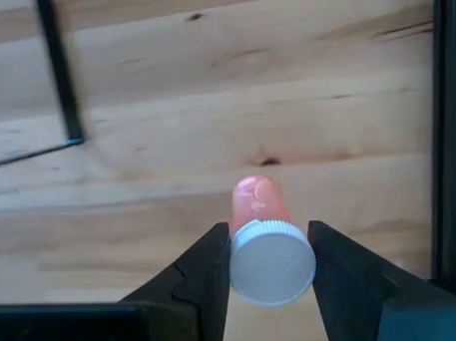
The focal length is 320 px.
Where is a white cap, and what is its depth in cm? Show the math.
Location: (271, 250)
Edges: (272, 220), (272, 305)
Span in the image = 305 - 220 = 85 px
Real span: about 2.6 cm
Distance from the camera = focal length * real span / span in the image = 320 * 2.6 / 85 = 9.8 cm
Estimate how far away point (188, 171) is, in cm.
19.9
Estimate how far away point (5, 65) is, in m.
0.193
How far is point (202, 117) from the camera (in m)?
0.191
